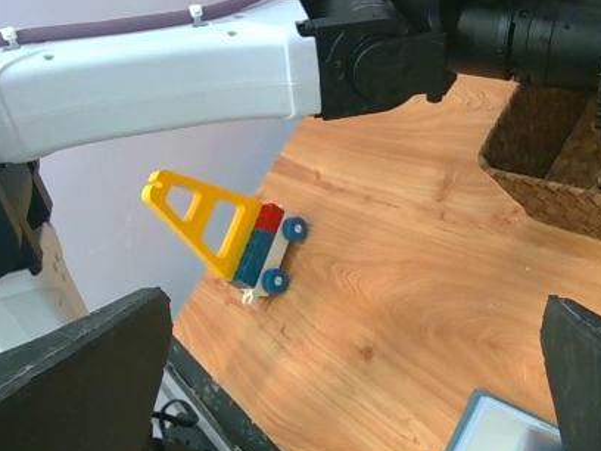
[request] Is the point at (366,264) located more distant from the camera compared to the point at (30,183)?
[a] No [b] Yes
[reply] b
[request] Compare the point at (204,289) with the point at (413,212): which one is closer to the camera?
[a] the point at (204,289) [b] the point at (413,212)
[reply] b
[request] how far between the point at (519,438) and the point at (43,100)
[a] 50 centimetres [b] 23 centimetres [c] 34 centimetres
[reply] c
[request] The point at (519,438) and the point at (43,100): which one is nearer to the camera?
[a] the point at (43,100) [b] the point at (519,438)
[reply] a
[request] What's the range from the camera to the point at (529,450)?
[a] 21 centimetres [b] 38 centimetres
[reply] b
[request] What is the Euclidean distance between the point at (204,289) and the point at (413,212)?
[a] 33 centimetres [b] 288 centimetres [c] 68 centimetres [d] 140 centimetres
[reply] a
